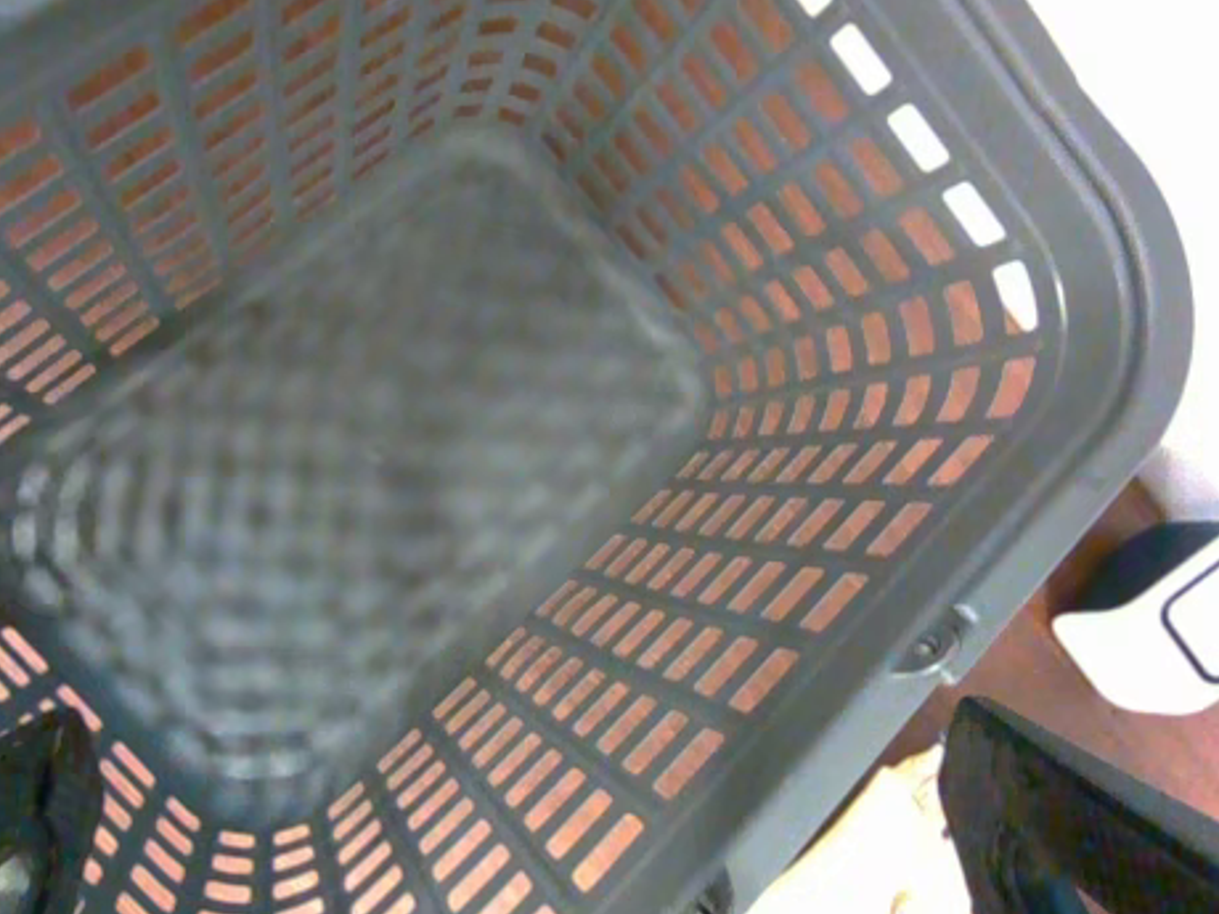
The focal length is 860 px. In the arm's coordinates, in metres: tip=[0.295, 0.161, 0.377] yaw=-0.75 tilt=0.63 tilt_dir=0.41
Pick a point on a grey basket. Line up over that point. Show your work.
Grey basket: pixel (446, 382)
Going straight down, the gripper lands at: (325, 589)
Gap right in the image ~ 0.061 m
Gap up in the image ~ 0.111 m
Image right, in the arm's axes = (cos(yaw), sin(yaw)) = (cos(-0.75), sin(-0.75)) = (0.732, -0.682)
Image up, in the arm's axes = (-sin(yaw), cos(yaw)) = (0.682, 0.732)
Move = gap right * image right + gap up * image up = 0.061 * (0.732, -0.682) + 0.111 * (0.682, 0.732) = (0.120, 0.040) m
Target = tip + move = (0.295, 0.161) + (0.120, 0.040) = (0.415, 0.201) m
Length of the move = sqrt(0.120**2 + 0.040**2) = 0.126 m
Already lined up (within 0.02 m)? 0.126 >= 0.02, so no
